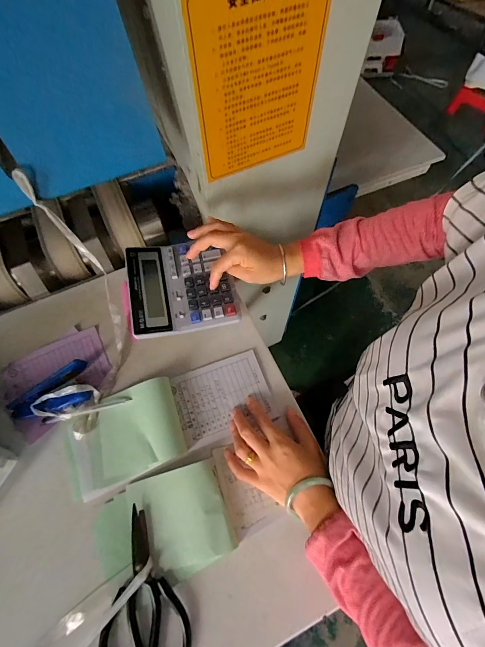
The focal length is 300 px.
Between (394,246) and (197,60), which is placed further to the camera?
(394,246)

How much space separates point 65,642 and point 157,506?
0.537ft

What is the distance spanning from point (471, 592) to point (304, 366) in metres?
1.184

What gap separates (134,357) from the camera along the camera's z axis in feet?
1.521

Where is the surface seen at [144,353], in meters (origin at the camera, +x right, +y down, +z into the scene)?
(-0.152, 0.047, 0.466)

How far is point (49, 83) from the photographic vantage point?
1.068ft

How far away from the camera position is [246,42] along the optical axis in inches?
12.14

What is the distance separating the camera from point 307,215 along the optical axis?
0.607 meters

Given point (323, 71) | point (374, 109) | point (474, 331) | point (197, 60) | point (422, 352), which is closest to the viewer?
point (474, 331)

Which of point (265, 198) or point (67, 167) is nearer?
point (67, 167)

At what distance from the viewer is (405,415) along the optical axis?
0.201m

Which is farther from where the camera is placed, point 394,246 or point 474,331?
point 394,246

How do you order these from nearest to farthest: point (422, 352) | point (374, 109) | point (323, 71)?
point (422, 352)
point (323, 71)
point (374, 109)

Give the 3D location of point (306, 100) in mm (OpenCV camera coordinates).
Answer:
(84, -294, 395)

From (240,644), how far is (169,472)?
0.198 m

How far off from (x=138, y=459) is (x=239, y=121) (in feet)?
1.493

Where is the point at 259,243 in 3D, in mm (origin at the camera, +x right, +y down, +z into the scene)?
(24, -113, 421)

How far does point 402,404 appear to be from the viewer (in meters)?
0.208

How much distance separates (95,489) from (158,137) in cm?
46.3

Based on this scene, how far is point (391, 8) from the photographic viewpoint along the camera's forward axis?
1939 millimetres

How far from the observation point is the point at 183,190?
0.548 metres

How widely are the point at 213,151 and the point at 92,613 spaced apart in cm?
58.0

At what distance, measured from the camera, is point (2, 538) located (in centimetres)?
38.0
